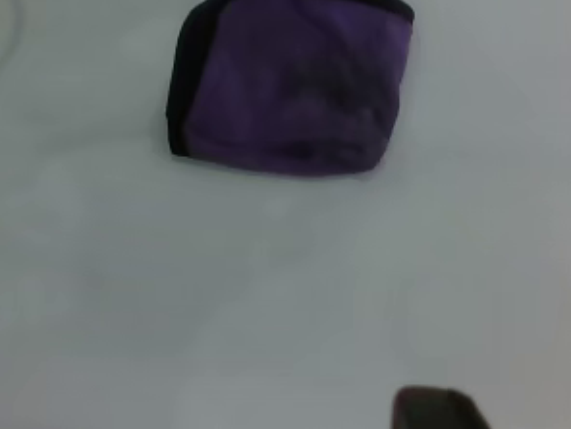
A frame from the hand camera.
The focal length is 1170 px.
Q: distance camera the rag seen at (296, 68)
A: 22.1 inches.
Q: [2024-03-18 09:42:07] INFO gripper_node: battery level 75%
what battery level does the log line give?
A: the log gives a battery level of 75%.
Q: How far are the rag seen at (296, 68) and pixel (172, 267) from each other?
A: 4.5 inches.
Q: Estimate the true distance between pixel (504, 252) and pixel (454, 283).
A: 1.1 inches.
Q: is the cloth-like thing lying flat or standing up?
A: lying flat
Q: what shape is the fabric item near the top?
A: it's roughly a square with rounded corners.
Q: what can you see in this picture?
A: a purple cloth-like item with black edging lies on a plain pale surface, with a dark blurry object poking in at the bottom right.
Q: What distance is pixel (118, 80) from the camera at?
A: 22.7 inches.
